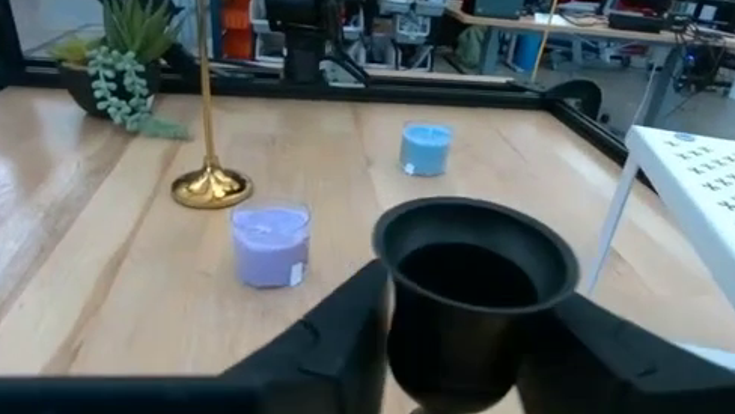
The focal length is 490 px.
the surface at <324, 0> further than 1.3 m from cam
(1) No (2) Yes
1
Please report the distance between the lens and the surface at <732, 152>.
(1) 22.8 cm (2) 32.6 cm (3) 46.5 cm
1
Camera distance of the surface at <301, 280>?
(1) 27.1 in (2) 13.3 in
2
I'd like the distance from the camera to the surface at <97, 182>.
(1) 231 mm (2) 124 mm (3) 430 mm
3
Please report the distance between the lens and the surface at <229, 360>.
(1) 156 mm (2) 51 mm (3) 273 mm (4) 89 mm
3
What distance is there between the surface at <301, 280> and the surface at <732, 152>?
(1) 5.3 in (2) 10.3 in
2
